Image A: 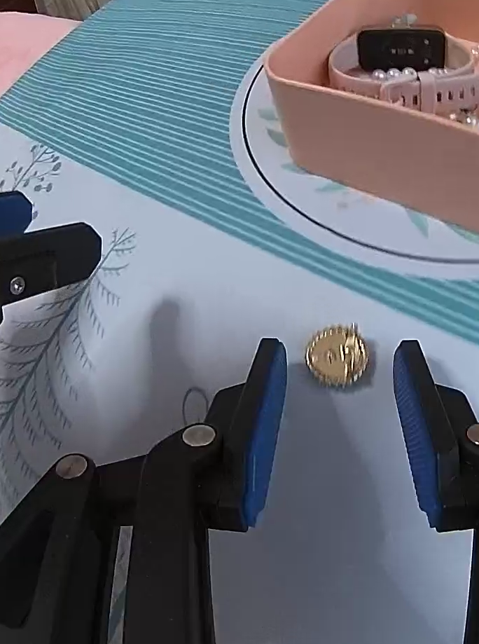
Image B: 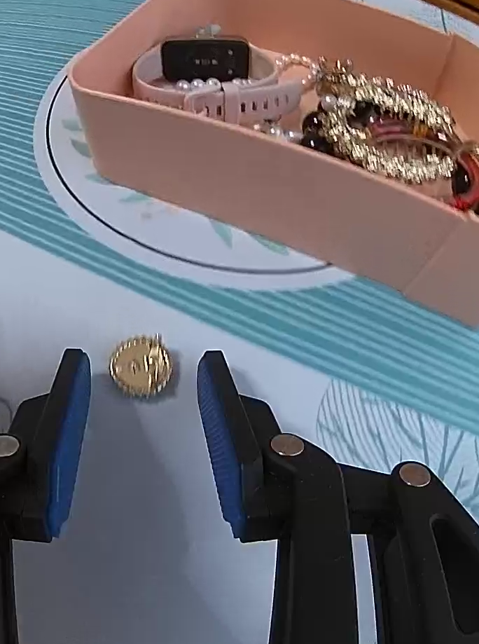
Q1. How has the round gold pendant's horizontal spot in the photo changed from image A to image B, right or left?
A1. left

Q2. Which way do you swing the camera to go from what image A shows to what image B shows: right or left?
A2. right

